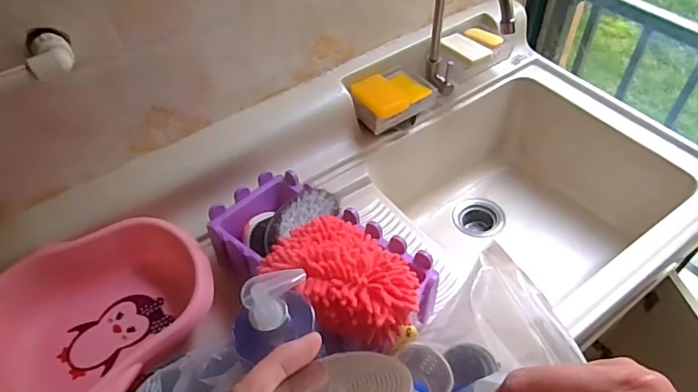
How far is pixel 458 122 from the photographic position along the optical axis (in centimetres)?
110.5

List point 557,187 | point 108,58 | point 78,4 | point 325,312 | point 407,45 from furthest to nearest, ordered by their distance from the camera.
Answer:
1. point 557,187
2. point 407,45
3. point 108,58
4. point 78,4
5. point 325,312

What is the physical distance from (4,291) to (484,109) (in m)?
0.951

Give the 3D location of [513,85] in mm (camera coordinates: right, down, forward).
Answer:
(371, -249, 1067)

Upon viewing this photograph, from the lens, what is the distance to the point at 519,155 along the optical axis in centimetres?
110.2

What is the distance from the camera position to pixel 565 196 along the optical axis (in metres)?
1.024

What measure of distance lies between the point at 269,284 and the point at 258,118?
1.537ft

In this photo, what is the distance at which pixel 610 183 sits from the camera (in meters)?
0.933

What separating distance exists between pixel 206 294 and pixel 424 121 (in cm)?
53.0

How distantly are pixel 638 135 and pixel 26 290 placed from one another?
102.4 cm

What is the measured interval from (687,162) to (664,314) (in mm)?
381

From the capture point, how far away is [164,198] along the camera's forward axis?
76.9 centimetres

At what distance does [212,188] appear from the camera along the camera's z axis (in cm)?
80.7

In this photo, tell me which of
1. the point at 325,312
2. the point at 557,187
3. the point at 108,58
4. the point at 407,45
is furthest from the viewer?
the point at 557,187

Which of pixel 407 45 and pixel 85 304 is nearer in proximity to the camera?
pixel 85 304

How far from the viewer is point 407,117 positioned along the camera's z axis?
0.886 meters

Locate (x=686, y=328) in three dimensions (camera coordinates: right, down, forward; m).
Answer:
(0.689, 0.269, 0.945)

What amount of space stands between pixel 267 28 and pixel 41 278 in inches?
19.46

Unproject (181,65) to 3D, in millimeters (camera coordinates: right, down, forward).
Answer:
(-251, -196, 732)

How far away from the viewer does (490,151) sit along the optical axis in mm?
1132

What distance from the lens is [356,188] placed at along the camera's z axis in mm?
857

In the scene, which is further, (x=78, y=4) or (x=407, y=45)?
(x=407, y=45)
